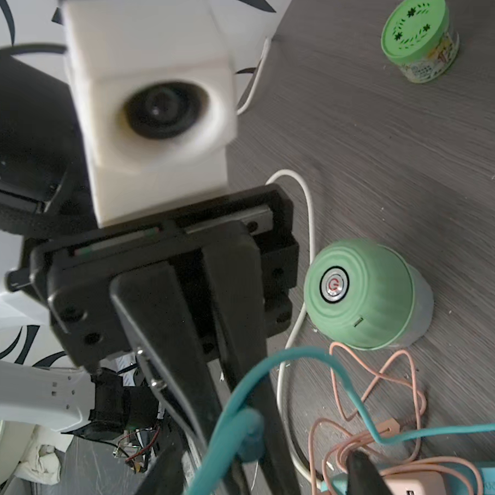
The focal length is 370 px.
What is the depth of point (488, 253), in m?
0.329
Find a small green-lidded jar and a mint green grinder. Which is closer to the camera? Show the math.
Small green-lidded jar: at (420, 37), depth ≈ 36.5 cm
Mint green grinder: at (369, 297), depth ≈ 27.9 cm
Depths: 27.9 < 36.5
Closer to the camera: mint green grinder
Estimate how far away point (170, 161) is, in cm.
9.3
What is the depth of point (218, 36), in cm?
7.5
